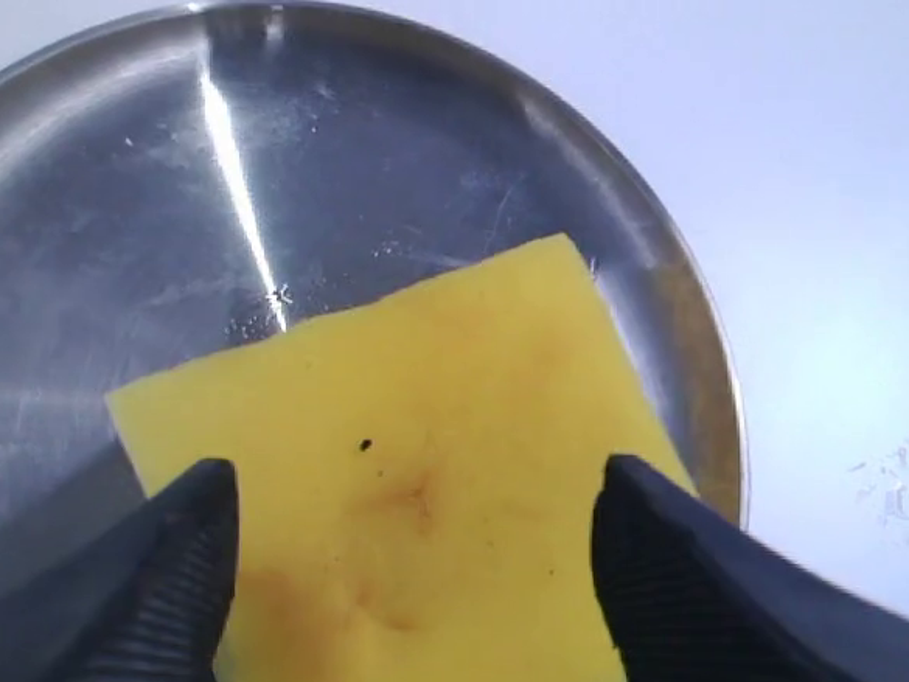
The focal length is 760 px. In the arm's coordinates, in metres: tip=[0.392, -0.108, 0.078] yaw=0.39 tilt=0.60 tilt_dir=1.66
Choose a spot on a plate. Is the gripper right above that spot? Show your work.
Plate: at (92, 202)
Going straight down, the gripper lands at: (378, 532)
Gap right in the image: about -0.077 m
Gap up in the image: about 0.093 m
Image right, in the arm's axes = (cos(yaw), sin(yaw)) = (cos(0.39), sin(0.39)) = (0.925, 0.380)
Image up, in the arm's axes = (-sin(yaw), cos(yaw)) = (-0.380, 0.925)
Move = gap right * image right + gap up * image up = -0.077 * (0.925, 0.380) + 0.093 * (-0.380, 0.925) = (-0.107, 0.057) m
Target = tip + move = (0.392, -0.108) + (-0.107, 0.057) = (0.285, -0.051) m
Distance to move = sqrt((-0.107)^2 + 0.057^2) = 0.121 m
Lined up (within 0.02 m)? 0.121 >= 0.02, so no
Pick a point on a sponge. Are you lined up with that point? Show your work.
Sponge: at (432, 389)
Going straight down, the gripper lands at: (378, 532)
Gap right in the image: about 0.012 m
Gap up in the image: about 0.031 m
Image right, in the arm's axes = (cos(yaw), sin(yaw)) = (cos(0.39), sin(0.39)) = (0.925, 0.380)
Image up, in the arm's axes = (-sin(yaw), cos(yaw)) = (-0.380, 0.925)
Move = gap right * image right + gap up * image up = 0.012 * (0.925, 0.380) + 0.031 * (-0.380, 0.925) = (-0.001, 0.033) m
Target = tip + move = (0.392, -0.108) + (-0.001, 0.033) = (0.391, -0.075) m
Distance to move = sqrt((-0.001)^2 + 0.033^2) = 0.033 m
Lined up (within 0.02 m)? 0.033 >= 0.02, so no
